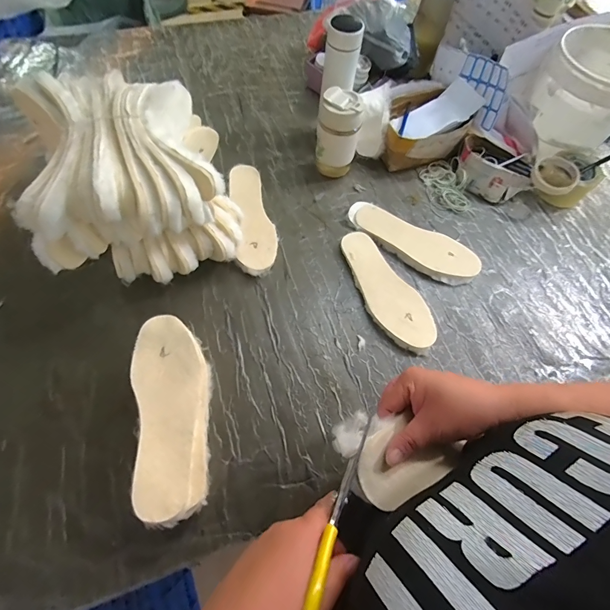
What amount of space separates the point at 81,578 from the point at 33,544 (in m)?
0.074

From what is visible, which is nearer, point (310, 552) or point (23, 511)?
point (310, 552)

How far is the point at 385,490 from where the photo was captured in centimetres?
29.5

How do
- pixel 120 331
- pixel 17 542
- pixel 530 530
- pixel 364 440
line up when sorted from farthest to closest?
pixel 120 331 > pixel 17 542 > pixel 364 440 > pixel 530 530

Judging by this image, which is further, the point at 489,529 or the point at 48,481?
the point at 48,481

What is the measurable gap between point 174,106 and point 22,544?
0.605 m

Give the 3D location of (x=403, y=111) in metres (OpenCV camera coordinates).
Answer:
(0.222, -0.433, 0.763)

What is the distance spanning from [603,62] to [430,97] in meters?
0.378

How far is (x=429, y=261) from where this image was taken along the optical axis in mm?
640

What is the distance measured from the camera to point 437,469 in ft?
1.000

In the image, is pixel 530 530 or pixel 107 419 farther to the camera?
pixel 107 419

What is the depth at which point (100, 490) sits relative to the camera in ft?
1.494

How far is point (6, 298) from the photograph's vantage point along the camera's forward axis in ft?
1.838

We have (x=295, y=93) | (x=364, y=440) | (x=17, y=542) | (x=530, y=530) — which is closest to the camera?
(x=530, y=530)

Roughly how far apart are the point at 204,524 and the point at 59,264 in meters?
0.398

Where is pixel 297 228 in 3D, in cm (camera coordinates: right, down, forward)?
(-1.4, -15.2, 67.5)

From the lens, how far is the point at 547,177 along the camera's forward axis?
0.719 m

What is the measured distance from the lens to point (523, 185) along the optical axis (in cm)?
70.7

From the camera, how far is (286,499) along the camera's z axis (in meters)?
0.463

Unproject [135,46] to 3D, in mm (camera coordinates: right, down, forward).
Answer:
(-430, -656, 864)

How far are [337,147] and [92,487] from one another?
0.689 meters

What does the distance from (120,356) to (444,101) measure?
2.712 feet

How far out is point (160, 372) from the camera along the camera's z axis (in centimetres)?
45.8
